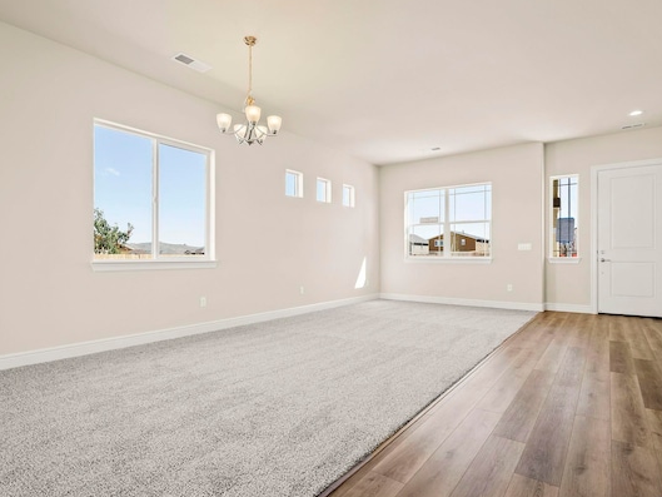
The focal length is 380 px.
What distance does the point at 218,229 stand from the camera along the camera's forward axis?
5040 mm

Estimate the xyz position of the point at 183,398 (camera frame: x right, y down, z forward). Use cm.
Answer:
(-102, 103, 255)

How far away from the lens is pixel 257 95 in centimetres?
481

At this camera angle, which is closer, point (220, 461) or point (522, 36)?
point (220, 461)

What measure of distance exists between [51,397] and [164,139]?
3064mm

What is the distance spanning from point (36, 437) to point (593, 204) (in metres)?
7.81

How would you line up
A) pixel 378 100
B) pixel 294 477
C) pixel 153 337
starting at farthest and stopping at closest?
pixel 378 100, pixel 153 337, pixel 294 477

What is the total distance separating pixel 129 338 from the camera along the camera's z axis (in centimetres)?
402

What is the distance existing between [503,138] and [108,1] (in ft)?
19.8

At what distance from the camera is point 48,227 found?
11.4 ft

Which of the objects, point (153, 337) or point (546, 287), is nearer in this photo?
point (153, 337)

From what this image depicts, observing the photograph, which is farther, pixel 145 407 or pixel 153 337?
pixel 153 337

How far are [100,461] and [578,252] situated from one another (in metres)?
7.41

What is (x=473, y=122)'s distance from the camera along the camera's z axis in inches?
230

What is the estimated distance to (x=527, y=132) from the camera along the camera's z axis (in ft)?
20.9

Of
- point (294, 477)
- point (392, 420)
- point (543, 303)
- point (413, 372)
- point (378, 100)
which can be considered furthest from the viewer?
point (543, 303)

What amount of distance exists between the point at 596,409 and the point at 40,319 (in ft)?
14.7

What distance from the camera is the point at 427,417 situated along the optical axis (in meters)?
2.33

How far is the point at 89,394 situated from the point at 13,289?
1.43 meters

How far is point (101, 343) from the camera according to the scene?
379 cm

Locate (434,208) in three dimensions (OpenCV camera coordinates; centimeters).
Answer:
(218, -84, 815)

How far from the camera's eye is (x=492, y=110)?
5397 mm

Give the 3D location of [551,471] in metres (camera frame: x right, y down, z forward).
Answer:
(1.01, 1.02, 1.77)
